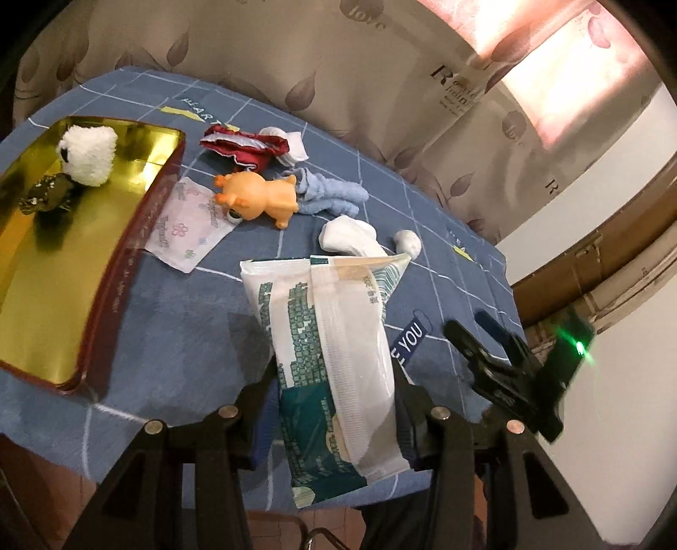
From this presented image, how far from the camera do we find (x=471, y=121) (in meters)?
0.416

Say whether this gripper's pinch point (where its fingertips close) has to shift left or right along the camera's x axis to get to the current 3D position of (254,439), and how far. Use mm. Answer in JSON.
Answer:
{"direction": "left", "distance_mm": 24}

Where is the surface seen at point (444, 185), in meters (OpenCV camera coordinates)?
(0.288, -0.275, 0.589)

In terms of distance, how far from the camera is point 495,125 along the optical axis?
41.1 centimetres

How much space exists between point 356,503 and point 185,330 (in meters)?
0.198

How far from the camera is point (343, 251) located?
0.266m

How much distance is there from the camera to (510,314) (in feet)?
1.910

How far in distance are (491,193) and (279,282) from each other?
0.693 meters

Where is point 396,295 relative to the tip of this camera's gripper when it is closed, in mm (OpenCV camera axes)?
(79, -31, 190)

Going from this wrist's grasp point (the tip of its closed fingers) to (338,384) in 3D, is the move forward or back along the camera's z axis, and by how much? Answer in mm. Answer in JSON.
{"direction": "back", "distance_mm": 32}

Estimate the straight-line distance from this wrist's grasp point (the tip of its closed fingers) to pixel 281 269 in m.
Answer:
0.054

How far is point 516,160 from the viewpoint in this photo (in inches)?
18.50

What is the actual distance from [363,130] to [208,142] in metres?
0.357

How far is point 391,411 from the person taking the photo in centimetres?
9.3

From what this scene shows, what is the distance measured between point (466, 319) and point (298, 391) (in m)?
0.386

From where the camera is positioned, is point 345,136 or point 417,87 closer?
point 417,87

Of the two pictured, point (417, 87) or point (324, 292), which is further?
point (417, 87)

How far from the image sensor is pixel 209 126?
0.943ft

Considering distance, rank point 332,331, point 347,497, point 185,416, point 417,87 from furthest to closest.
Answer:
point 417,87, point 347,497, point 185,416, point 332,331

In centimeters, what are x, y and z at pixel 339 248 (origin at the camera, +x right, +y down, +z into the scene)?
(0.7, -4.5, 26.2)

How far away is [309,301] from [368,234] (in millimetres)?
204

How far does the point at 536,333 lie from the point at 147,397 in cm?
180.4

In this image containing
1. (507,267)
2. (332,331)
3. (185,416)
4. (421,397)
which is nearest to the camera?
(421,397)

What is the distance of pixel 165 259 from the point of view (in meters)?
0.173

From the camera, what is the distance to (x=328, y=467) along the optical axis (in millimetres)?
91

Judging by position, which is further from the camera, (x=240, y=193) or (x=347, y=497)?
(x=240, y=193)

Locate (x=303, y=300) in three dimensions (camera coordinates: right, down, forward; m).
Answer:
(-0.013, 0.004, 0.115)
